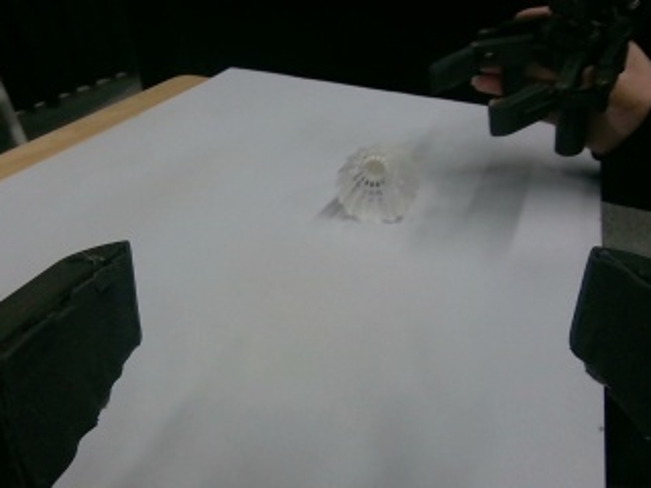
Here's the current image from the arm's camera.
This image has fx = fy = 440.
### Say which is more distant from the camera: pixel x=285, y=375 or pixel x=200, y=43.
pixel x=200, y=43

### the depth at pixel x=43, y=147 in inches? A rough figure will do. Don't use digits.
nineteen inches

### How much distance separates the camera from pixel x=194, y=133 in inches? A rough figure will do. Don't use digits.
nineteen inches

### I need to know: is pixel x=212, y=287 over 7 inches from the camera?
yes

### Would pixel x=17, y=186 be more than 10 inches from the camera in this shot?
yes

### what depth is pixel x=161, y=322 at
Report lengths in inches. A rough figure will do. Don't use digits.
eleven inches

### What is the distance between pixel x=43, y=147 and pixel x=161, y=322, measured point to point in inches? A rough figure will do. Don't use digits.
fourteen inches

